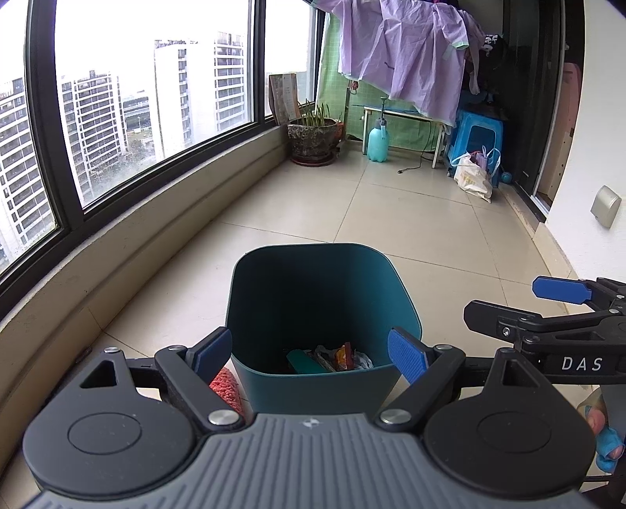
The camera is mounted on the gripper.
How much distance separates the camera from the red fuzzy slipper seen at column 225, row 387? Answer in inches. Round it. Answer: 18
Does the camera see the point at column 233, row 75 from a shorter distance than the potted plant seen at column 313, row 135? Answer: Yes
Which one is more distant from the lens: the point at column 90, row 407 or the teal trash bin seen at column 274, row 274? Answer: teal trash bin seen at column 274, row 274
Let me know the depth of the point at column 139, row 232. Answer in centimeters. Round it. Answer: 72
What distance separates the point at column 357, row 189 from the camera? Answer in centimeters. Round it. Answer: 134
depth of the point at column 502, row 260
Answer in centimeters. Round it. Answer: 94
